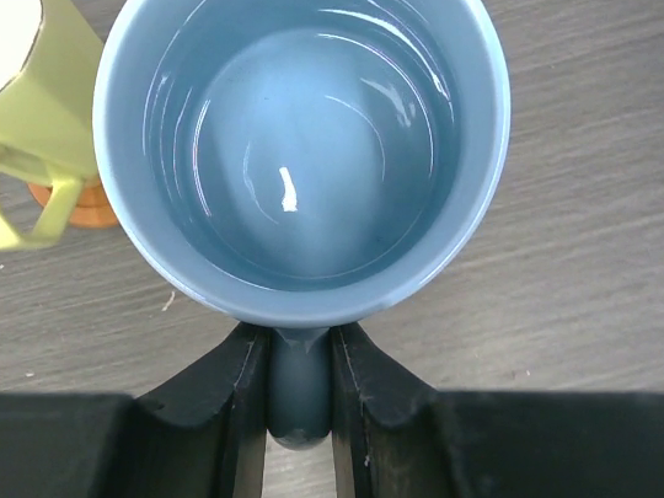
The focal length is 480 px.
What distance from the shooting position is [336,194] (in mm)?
140

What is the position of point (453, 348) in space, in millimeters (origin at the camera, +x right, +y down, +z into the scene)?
(63, 52, 253)

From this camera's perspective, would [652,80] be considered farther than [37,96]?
Yes

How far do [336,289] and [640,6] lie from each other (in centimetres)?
27.6

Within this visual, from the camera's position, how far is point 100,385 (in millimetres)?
254

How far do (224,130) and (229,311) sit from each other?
0.06m

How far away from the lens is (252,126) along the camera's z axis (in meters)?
0.14

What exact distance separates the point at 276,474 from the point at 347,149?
18.3 cm

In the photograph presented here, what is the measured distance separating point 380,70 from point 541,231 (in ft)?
0.53

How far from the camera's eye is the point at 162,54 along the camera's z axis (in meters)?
0.12

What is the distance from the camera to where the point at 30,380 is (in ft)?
0.84

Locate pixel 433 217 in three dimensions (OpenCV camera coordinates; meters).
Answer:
(0.025, -0.008, 0.122)

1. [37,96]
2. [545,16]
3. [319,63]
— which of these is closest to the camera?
[319,63]

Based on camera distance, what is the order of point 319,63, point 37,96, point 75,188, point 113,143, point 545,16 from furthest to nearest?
point 545,16
point 75,188
point 37,96
point 319,63
point 113,143

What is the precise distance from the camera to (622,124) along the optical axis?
26.7cm

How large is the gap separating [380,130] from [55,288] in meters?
0.22

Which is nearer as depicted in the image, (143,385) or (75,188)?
(75,188)

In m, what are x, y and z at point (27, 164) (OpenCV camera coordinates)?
(-0.128, -0.036, 0.195)

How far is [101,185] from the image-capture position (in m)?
0.26

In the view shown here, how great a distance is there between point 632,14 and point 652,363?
0.19m

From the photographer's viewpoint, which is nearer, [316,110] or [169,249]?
[169,249]

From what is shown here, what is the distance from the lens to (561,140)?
0.873 feet

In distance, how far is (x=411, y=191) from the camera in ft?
0.45
